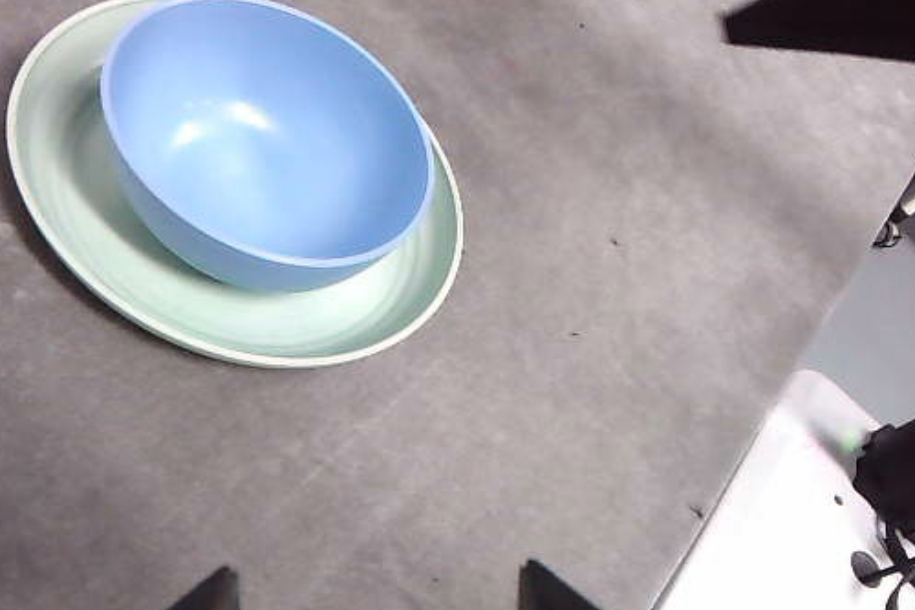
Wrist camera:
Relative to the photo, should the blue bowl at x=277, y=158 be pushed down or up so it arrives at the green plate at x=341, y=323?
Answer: down
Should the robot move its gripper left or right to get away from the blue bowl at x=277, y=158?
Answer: right
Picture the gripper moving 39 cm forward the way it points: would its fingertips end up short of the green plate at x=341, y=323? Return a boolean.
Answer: false
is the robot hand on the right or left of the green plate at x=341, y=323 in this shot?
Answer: right
